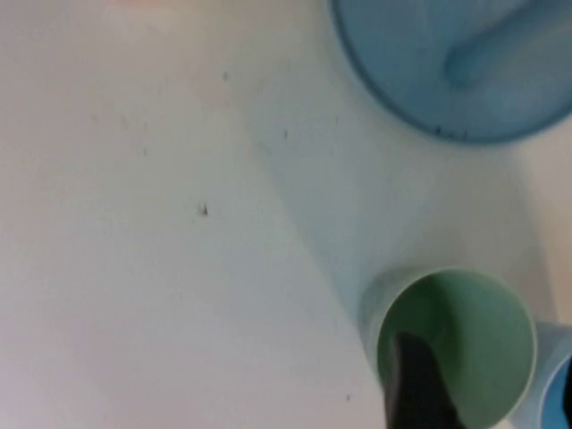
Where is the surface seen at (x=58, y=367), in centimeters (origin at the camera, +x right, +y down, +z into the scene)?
(-13.6, 8.5, 32.9)

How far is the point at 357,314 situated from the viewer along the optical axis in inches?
13.60

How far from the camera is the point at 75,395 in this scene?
0.329m

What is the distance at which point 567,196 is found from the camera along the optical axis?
35.5cm

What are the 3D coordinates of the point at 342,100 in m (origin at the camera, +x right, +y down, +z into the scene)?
(0.037, -0.079, 0.341)

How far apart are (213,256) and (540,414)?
198mm

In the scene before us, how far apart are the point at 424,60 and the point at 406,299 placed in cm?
15.1

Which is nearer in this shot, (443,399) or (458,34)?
(443,399)

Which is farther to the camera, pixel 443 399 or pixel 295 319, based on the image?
pixel 295 319

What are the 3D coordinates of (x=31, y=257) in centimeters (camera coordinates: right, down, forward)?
(-15.2, 1.9, 32.8)

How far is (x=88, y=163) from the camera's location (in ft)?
1.082

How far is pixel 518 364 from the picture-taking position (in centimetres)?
28.5

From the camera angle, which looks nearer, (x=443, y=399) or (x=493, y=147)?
(x=443, y=399)

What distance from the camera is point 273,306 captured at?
341 millimetres

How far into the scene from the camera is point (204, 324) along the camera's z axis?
33.6 cm

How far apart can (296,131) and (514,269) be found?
166 mm

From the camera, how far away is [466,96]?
34.2cm

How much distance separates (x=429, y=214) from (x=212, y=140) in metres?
0.145

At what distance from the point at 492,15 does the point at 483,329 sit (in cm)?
19.4

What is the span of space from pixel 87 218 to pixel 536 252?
28.5 cm

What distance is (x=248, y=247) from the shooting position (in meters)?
0.338
